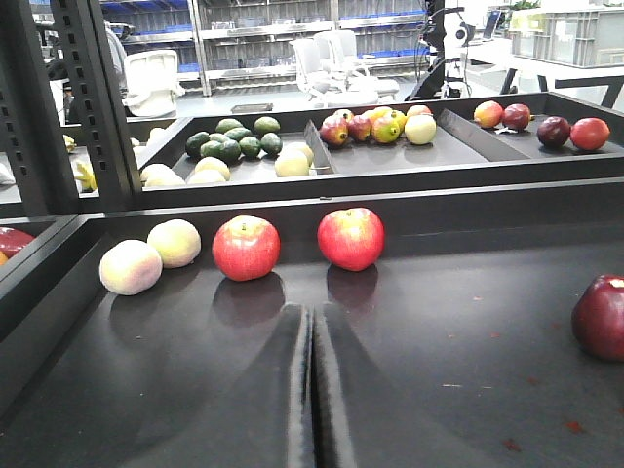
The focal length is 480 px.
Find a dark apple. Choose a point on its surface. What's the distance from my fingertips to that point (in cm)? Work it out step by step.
Where the fingertips would meet: at (310, 340), depth ≈ 12.0 cm
Dark apple: at (600, 317), depth ≈ 47.6 cm
Forward = object depth - fingertip depth = 47.6 - 12.0 = 35.6 cm
Right of the fingertips ≈ 28.4 cm
Down from the fingertips ≈ 6.5 cm
Straight-line distance = sqrt(forward^2 + right^2 + down^2) = sqrt(35.6^2 + 28.4^2 + 6.5^2) = 46.0 cm
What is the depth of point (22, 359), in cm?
53.2
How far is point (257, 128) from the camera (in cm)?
147.2
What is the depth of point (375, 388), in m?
0.080
